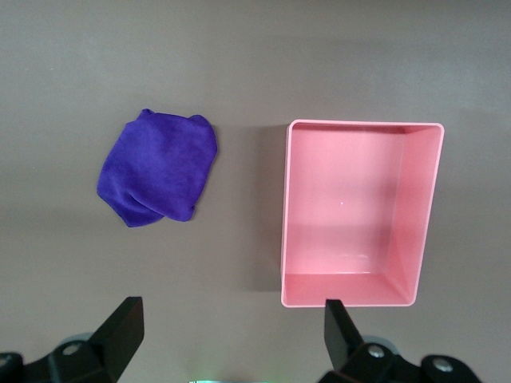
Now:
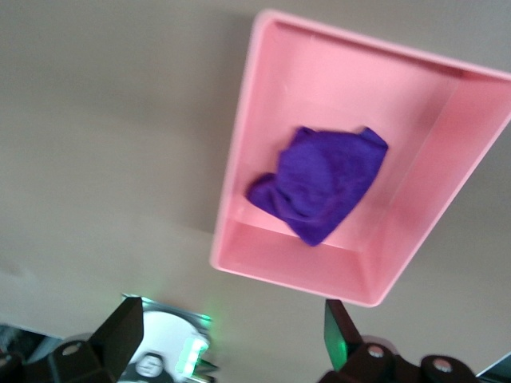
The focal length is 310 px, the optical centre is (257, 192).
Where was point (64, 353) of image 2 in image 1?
on the gripper
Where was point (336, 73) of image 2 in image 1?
[330, 149]
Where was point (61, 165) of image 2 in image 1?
[136, 263]
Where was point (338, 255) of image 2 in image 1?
[368, 281]
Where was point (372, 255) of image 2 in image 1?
[393, 272]
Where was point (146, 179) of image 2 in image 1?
[206, 257]
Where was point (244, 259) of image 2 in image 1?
[301, 298]
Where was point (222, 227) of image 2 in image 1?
[283, 269]
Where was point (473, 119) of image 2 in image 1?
[422, 154]
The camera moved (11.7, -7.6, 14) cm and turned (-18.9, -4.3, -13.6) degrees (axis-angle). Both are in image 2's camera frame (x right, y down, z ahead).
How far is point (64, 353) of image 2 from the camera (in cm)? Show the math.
In image 1: it moves with the camera, so can't triangulate
Depth by eye ≈ 10.2 cm
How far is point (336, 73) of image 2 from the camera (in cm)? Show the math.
In image 1: (330, 149)
Lens distortion: small
With the camera's turn undone = (330, 149) rotated by (18.9, 4.3, 13.6) degrees = (386, 59)
Shift in x = 386 - 336 = 50 px
Pixels from centre = 386 - 257 = 129 px
Depth = (focal length · move right - pixels from centre · move ahead) / shift = (310 · 11.7 - 129 · 14) / 50 = (3627 - 1806) / 50 = 1821 / 50 = 36.4 cm
